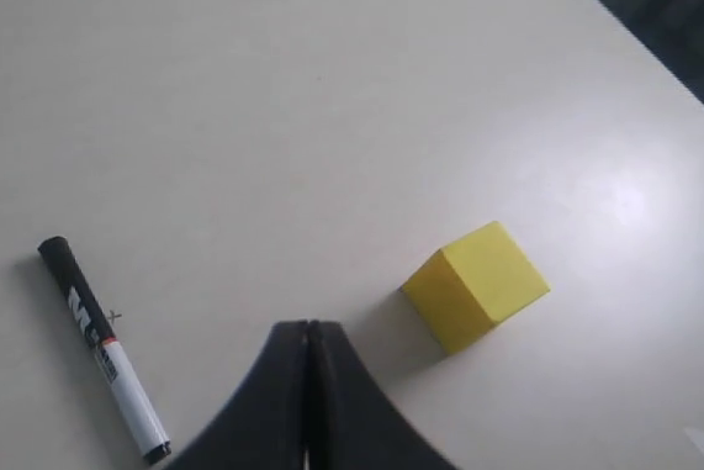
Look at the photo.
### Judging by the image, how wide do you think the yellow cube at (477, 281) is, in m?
I'd estimate 0.06 m.

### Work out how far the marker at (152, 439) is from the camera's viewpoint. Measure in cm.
Close to 34 cm.

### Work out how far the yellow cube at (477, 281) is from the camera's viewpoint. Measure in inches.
Roughly 15 in from the viewpoint.

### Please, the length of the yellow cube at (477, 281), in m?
I'd guess 0.08 m.

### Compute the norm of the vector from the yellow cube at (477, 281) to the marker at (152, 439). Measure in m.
That's roughly 0.21 m.

